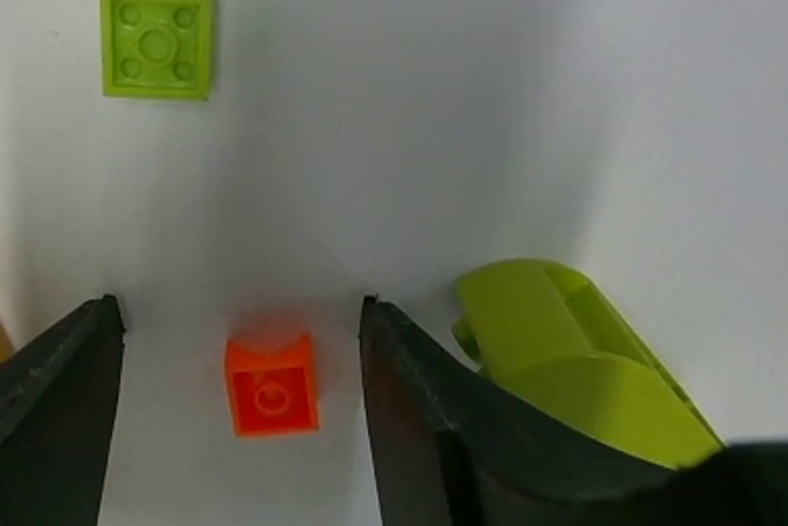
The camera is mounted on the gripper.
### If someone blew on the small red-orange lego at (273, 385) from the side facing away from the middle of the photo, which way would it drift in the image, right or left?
Right.

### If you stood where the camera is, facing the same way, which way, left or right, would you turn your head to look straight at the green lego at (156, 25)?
Left.

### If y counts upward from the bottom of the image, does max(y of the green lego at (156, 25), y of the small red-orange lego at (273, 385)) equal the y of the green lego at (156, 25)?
Yes.

